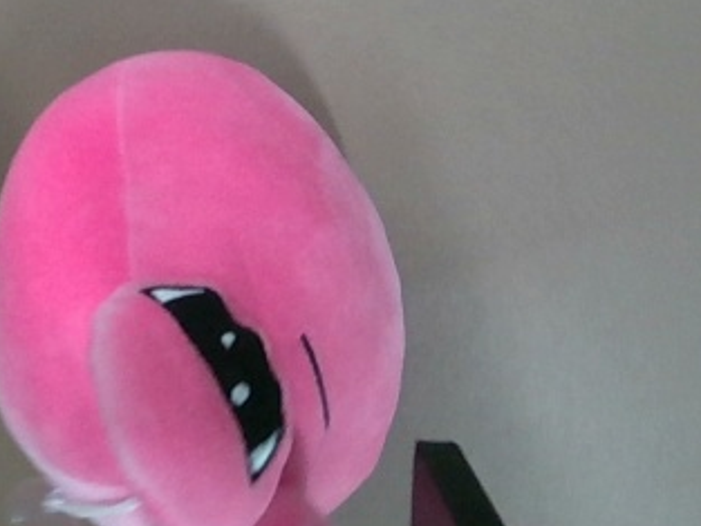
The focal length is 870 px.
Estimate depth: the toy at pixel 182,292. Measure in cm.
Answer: Depth: 20.4 cm.
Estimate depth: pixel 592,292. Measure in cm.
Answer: Depth: 36.2 cm.
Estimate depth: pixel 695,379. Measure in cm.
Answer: Depth: 37.6 cm.
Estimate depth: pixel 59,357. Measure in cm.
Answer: Depth: 23.7 cm.
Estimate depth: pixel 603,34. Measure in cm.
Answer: Depth: 32.5 cm.
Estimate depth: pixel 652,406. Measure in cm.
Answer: Depth: 38.0 cm.
